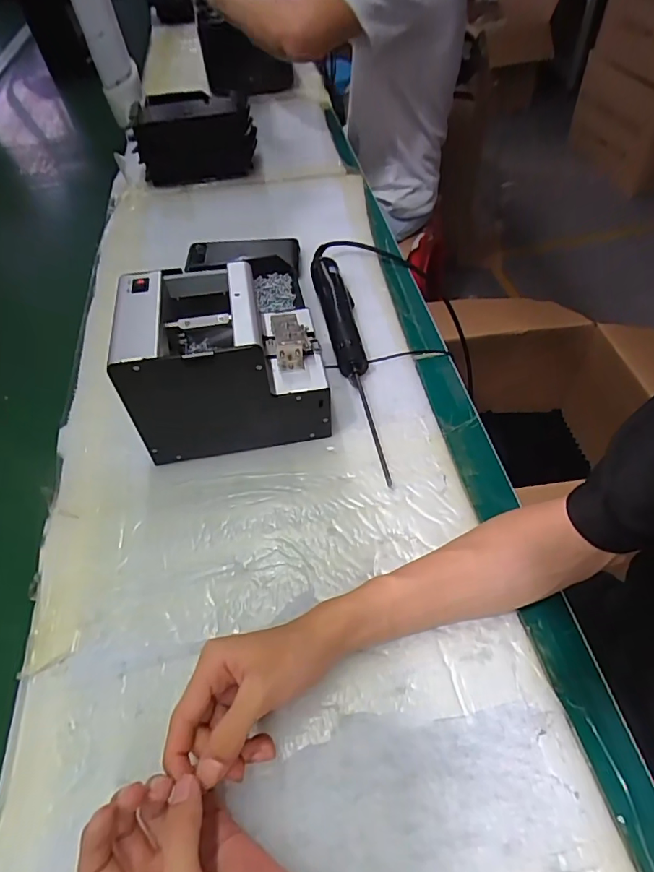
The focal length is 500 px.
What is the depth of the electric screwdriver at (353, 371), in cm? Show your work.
Edge pixels: (359, 243), (387, 485)
Physical size across the line of sight ≈ 28.1 cm
Size in pixels = √((387 − 359)² + (485 − 243)²) = 244 px
Depth = focal length × physical size ÷ size in pixels = 500 × 28.1 ÷ 244 = 57.6 cm
